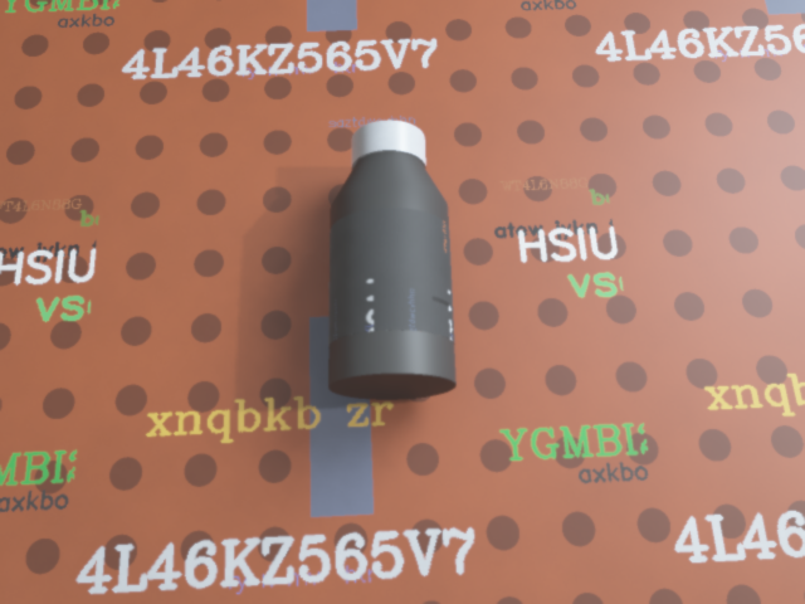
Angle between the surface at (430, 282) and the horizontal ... 38 deg
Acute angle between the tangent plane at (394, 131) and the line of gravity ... 80 deg
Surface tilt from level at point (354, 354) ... 34 deg
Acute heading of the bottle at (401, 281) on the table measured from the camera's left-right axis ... 89 deg
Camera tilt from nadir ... 19 deg
